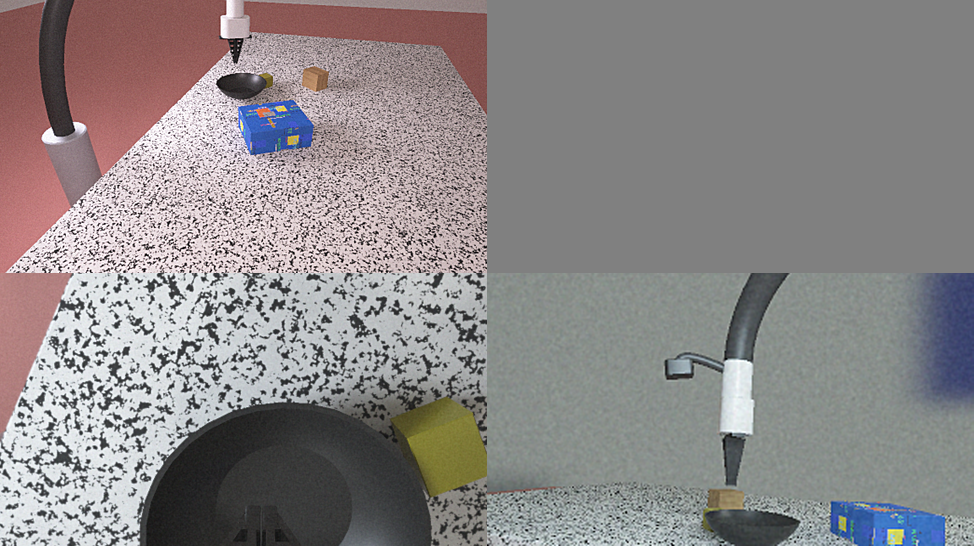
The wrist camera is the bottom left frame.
Distance the end effector must still advance to come level with the block at x=442, y=445?
Answer:
4.6 centimetres
Identify whether the end effector should move up or down in the wrist image to point at the block at x=442, y=445.
Answer:
up
how far is the block at x=442, y=445 off the gripper centerline, left or right?
Answer:
right 8.4 centimetres
